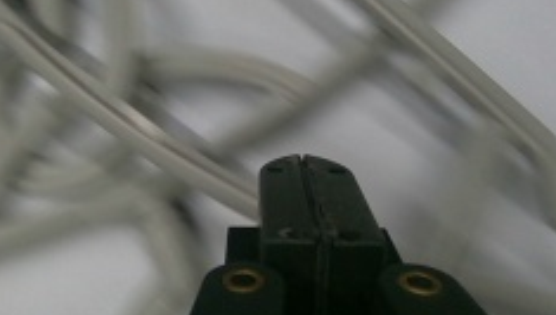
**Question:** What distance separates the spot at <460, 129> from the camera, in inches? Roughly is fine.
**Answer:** roughly 7 inches

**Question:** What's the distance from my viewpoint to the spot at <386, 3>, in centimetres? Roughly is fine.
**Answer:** roughly 19 centimetres

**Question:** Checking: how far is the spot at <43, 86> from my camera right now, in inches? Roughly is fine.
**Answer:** roughly 7 inches

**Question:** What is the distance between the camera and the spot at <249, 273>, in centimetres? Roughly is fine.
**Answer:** roughly 7 centimetres

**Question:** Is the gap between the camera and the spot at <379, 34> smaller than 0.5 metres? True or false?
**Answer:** true

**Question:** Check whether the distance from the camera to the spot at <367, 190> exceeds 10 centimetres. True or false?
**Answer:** true

